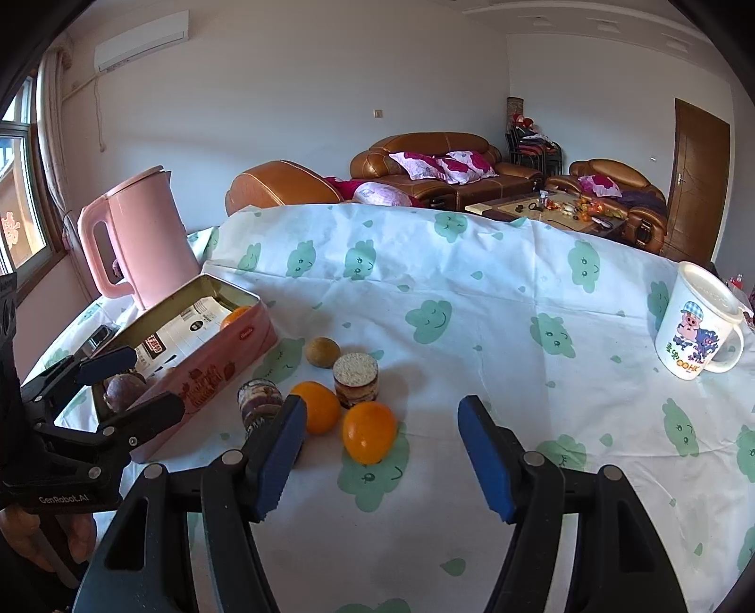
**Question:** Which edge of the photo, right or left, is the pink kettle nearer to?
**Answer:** Left.

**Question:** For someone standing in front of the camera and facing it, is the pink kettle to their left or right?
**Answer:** Right.

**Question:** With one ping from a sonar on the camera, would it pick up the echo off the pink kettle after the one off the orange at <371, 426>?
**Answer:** Yes.

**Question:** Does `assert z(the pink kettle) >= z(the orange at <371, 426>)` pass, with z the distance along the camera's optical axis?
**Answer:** Yes.

